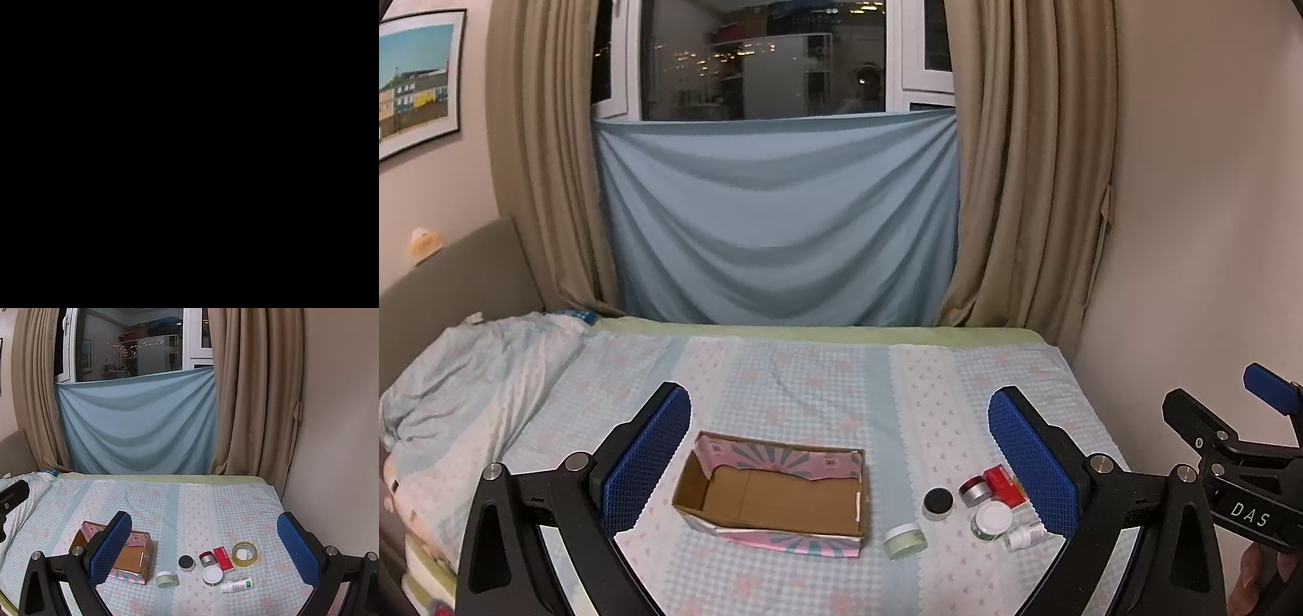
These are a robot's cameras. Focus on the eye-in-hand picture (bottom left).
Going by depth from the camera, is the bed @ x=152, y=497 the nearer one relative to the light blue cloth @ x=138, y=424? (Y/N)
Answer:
Y
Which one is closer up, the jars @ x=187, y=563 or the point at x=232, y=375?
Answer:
the jars @ x=187, y=563
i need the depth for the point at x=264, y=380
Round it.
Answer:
76 cm
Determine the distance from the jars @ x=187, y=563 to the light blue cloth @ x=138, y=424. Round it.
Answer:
94 cm
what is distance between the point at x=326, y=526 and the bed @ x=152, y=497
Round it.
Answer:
89 cm
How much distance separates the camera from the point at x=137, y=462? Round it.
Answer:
130 cm
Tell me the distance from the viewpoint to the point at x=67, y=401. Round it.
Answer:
105 cm
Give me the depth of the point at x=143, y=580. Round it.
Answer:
48 cm
